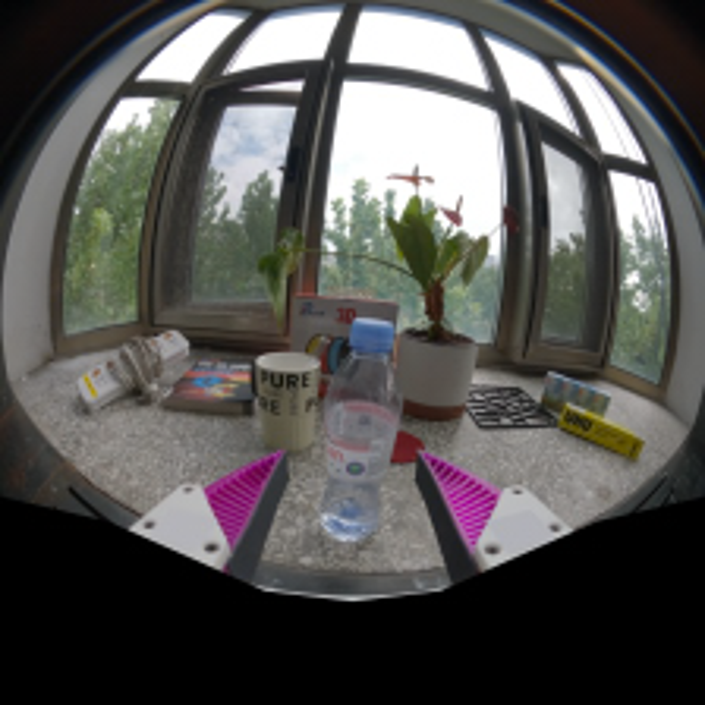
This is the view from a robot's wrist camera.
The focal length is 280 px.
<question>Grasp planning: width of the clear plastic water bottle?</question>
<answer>0.05 metres</answer>
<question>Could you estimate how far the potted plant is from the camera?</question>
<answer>0.48 metres</answer>
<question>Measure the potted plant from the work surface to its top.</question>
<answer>0.36 metres</answer>
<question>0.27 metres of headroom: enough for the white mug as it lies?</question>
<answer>Yep</answer>
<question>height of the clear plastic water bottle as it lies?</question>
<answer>0.21 metres</answer>
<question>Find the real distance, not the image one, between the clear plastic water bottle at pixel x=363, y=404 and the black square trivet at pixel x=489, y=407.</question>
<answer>0.50 metres</answer>
